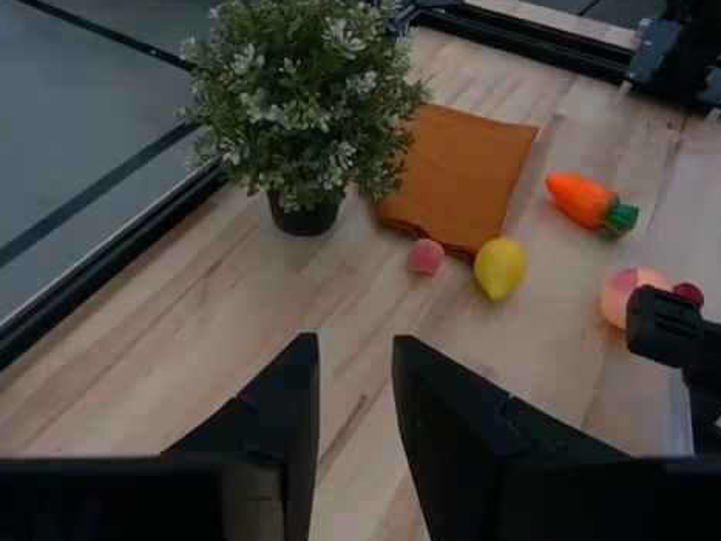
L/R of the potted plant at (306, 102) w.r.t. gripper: left
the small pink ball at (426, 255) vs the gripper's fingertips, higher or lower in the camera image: higher
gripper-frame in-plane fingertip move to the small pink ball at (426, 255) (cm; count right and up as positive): 9, -8
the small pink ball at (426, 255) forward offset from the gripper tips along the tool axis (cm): 33
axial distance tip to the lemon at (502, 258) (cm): 31
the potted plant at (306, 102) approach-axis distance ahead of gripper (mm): 261
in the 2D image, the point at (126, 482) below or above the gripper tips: below
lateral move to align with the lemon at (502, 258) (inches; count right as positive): 6
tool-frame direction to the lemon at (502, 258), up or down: down
